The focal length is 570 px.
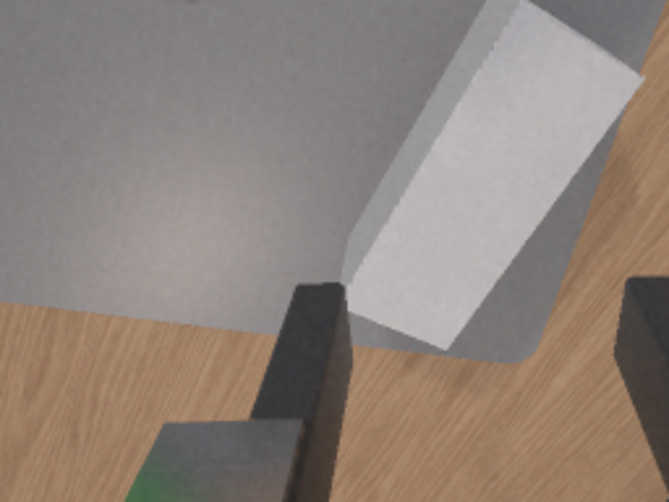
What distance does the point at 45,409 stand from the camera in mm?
324

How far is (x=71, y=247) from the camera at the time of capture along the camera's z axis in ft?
0.877

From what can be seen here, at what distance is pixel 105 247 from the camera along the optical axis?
266 mm

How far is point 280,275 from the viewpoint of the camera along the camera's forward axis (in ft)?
0.866

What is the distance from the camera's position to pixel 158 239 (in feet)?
0.855

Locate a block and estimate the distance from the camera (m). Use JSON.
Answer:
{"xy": [482, 168], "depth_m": 0.173}

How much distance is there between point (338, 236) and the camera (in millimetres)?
250
